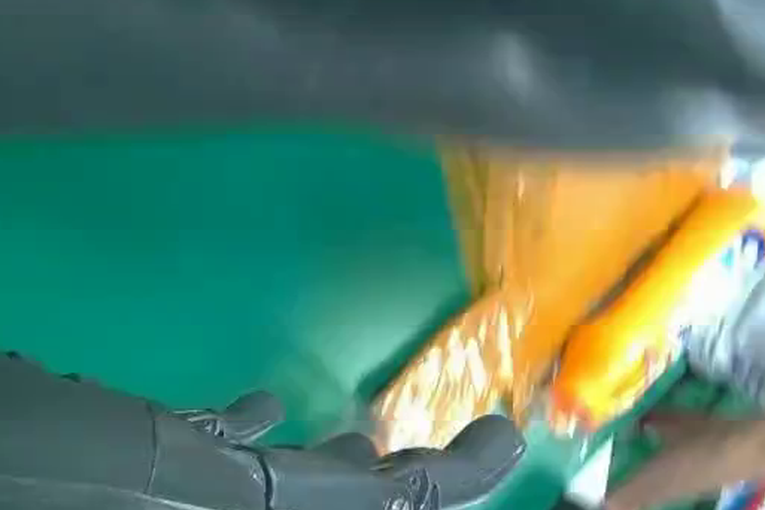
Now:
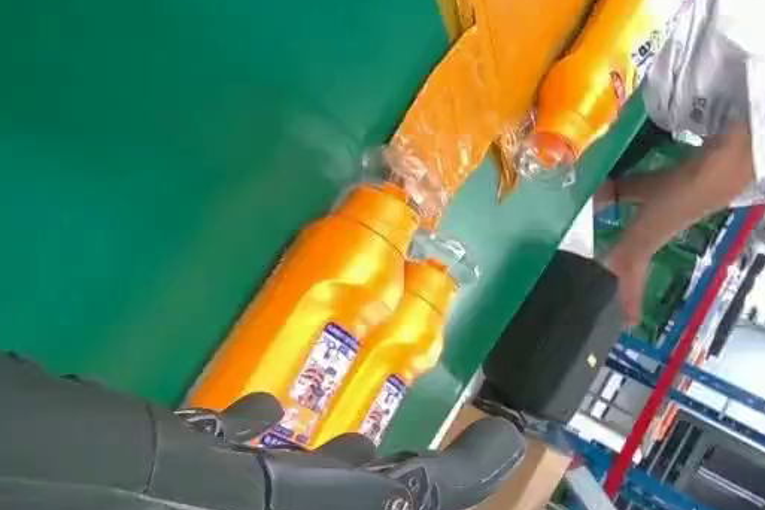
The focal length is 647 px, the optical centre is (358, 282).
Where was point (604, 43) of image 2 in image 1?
[643, 314]
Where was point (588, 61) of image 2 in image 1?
[622, 328]
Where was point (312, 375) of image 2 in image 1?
out of view
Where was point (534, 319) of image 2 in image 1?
out of view
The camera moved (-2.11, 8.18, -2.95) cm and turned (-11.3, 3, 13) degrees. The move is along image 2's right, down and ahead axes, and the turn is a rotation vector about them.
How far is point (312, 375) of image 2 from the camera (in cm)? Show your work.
Match in image 1: out of view, so can't triangulate
Depth by eye ≈ 37.9 cm
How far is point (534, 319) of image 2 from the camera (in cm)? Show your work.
Match in image 1: out of view, so can't triangulate
Depth by eye ≈ 82.8 cm
